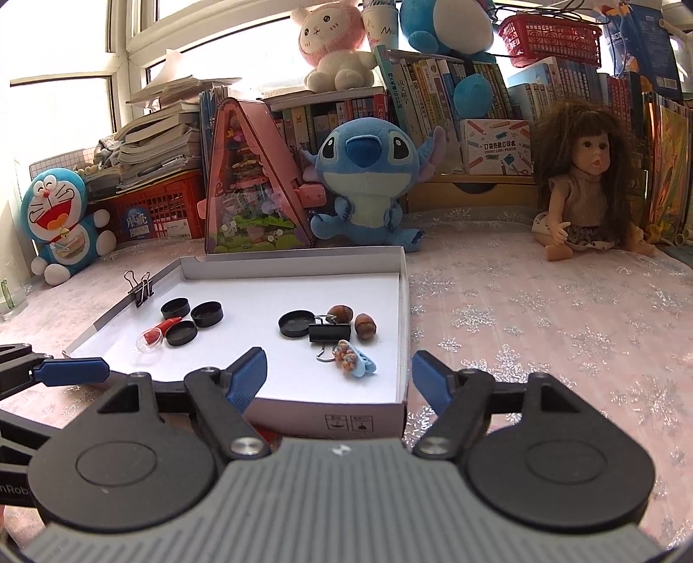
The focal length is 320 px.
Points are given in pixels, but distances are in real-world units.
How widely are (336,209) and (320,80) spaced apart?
0.28 meters

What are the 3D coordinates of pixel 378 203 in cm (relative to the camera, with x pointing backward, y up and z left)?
(-43.7, 10.0, -5.0)

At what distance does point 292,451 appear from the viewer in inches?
2.16

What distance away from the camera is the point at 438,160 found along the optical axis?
0.47 m

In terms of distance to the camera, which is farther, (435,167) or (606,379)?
(435,167)

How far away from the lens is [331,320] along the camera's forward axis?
0.28m

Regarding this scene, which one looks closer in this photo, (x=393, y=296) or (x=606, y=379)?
(x=606, y=379)

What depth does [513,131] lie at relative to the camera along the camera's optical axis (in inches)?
17.77

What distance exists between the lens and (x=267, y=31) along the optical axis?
0.66 metres

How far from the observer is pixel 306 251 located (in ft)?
1.24

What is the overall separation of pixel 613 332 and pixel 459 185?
355 mm

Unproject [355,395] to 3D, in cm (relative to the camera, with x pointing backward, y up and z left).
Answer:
(-21.0, -8.1, -0.9)

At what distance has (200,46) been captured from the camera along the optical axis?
26.64 inches

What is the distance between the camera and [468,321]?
27.2 cm

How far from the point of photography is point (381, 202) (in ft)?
1.44

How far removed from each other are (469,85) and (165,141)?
559mm

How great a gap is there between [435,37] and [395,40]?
0.08 meters

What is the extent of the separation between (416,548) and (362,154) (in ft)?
1.38

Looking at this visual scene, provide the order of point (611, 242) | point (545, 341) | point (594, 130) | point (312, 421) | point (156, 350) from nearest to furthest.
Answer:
point (312, 421), point (545, 341), point (156, 350), point (594, 130), point (611, 242)

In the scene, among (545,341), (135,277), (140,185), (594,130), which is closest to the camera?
(545,341)

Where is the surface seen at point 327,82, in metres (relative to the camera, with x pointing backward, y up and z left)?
(-0.522, 0.358, 0.028)

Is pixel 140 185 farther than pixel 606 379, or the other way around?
pixel 140 185

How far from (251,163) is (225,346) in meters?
0.30
